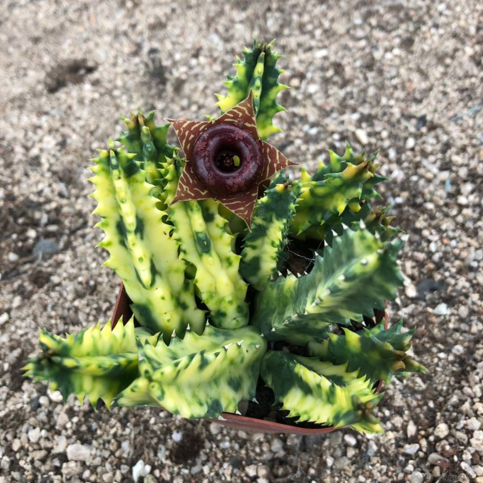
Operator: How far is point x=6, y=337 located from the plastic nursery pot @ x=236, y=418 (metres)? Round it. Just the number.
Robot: 0.15
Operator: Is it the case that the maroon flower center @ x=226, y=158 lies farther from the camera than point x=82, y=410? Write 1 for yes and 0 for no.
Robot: 0
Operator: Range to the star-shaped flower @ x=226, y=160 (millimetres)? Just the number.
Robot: 264
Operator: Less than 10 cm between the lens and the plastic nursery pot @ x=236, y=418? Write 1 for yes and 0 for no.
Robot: 0
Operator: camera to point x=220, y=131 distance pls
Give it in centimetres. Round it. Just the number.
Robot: 26
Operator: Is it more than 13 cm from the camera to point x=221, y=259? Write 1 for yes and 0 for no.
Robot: 1
